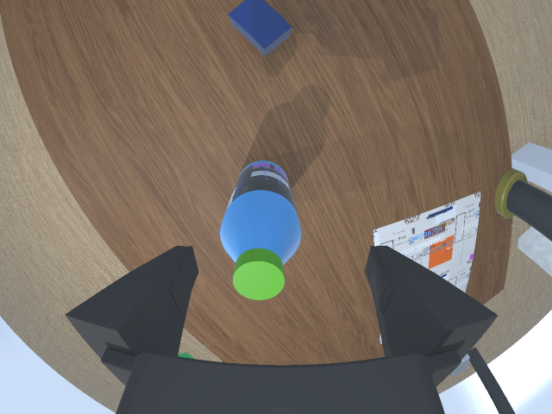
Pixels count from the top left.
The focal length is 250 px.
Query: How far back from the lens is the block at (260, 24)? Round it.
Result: Around 19 centimetres.
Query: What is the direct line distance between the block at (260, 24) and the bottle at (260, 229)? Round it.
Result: Around 19 centimetres.
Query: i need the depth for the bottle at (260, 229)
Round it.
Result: Around 16 centimetres.
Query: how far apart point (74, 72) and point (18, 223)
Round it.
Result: Around 198 centimetres.
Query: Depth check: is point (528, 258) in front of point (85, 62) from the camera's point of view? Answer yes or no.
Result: No.
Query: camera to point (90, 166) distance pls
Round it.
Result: Around 28 centimetres.
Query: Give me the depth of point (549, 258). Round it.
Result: Around 103 centimetres.
